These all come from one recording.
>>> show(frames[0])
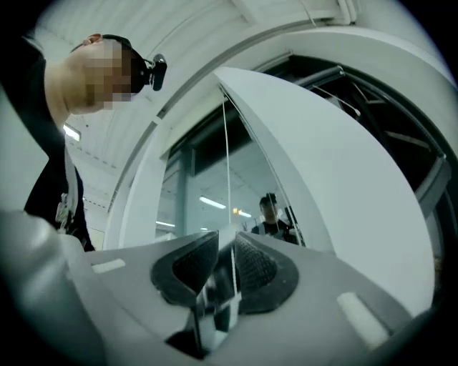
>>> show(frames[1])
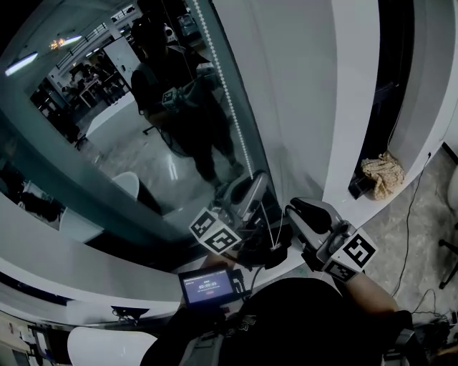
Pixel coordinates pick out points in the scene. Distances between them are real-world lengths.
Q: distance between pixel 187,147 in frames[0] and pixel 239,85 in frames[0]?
125.5 centimeters

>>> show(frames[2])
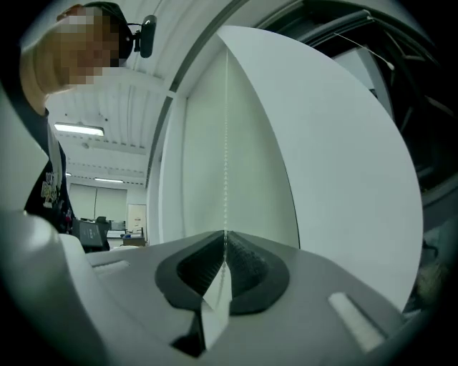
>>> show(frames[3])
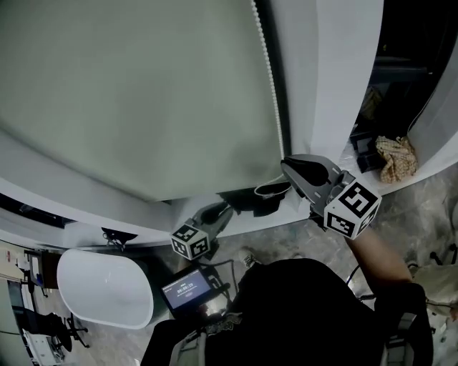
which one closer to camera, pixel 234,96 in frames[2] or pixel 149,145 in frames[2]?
Pixel 234,96 in frames[2]

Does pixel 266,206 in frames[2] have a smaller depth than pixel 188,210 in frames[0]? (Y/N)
Y

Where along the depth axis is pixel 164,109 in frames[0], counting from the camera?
113.7 centimeters

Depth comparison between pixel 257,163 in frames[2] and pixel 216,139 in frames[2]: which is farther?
Pixel 216,139 in frames[2]

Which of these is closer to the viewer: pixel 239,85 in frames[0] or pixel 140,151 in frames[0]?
Pixel 239,85 in frames[0]

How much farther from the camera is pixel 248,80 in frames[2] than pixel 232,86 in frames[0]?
13.3 centimeters

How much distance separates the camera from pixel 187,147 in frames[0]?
134.5 centimeters

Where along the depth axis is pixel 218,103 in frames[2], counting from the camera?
54.6 centimeters

